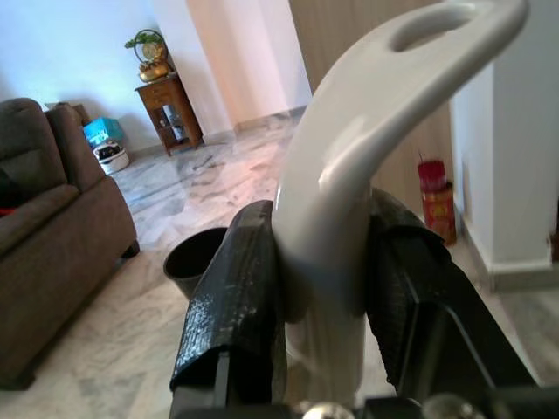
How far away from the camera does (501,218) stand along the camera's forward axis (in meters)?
0.86

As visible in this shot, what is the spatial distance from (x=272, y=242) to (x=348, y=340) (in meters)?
0.04

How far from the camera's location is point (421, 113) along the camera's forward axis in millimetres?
60

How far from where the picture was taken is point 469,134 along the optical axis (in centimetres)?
93.0

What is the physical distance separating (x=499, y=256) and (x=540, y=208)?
0.16 metres

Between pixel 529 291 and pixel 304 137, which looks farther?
pixel 529 291

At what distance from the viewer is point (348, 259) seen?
7.0 cm

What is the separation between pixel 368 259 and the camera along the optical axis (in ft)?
0.25

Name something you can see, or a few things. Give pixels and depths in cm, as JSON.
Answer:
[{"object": "grip", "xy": [348, 175], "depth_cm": 6.2}]

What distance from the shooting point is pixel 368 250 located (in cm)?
7.5

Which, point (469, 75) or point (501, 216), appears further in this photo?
point (501, 216)

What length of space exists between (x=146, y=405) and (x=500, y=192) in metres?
1.10

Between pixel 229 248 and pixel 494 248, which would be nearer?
pixel 229 248

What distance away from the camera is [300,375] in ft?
0.28

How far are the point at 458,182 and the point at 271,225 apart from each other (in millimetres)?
1208

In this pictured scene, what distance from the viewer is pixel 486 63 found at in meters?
0.06

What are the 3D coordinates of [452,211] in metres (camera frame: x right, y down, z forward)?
(0.553, 0.035, 1.130)

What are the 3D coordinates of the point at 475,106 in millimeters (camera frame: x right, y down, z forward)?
(472, -229, 853)
